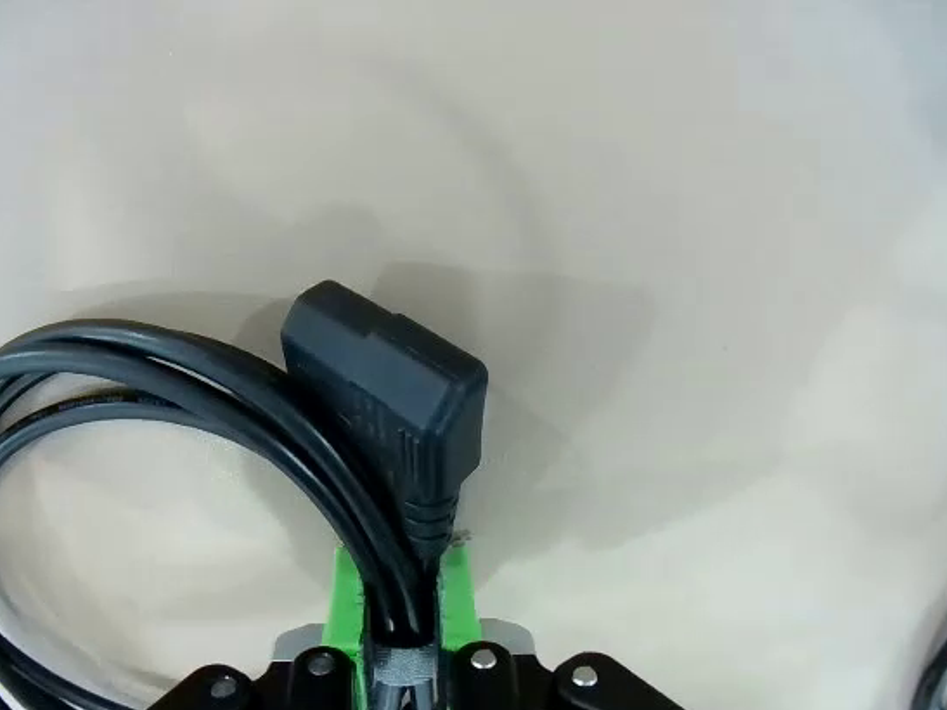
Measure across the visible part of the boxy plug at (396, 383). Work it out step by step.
Actual size: about 4.5 cm
Opposite edges: (326, 283), (464, 480)
Apparent size = sqrt((464 - 326)^2 + (480 - 283)^2) = 241 px
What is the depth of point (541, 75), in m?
0.110
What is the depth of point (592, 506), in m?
0.146
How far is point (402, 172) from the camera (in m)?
0.118
